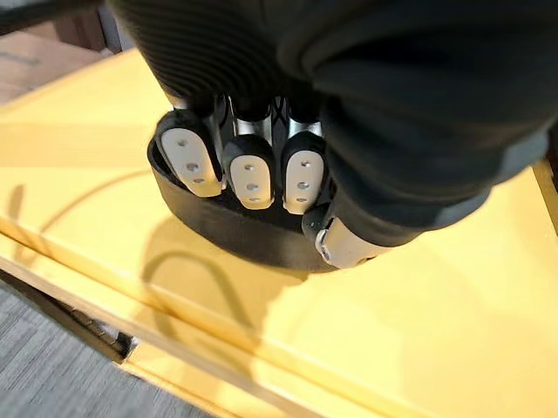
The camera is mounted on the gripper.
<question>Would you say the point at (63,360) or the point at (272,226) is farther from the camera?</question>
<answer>The point at (63,360).</answer>
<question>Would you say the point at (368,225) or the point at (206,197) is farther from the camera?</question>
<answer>The point at (206,197).</answer>
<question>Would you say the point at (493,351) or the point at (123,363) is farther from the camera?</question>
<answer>The point at (123,363).</answer>
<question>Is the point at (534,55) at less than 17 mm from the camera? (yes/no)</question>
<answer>No.</answer>
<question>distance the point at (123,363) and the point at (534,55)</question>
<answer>669 mm.</answer>
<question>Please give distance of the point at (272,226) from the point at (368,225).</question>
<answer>65 mm.</answer>
